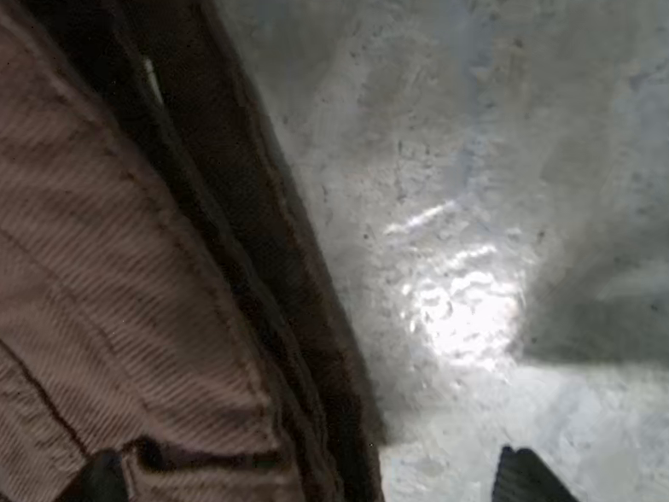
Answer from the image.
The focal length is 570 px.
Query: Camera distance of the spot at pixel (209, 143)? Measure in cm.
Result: 10.8
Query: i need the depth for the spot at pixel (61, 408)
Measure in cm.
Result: 13.2
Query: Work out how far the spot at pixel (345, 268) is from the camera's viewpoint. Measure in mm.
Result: 118
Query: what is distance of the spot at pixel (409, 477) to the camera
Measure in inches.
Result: 5.5
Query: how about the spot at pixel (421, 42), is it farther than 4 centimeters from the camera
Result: yes
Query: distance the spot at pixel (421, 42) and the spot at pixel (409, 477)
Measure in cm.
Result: 9.1
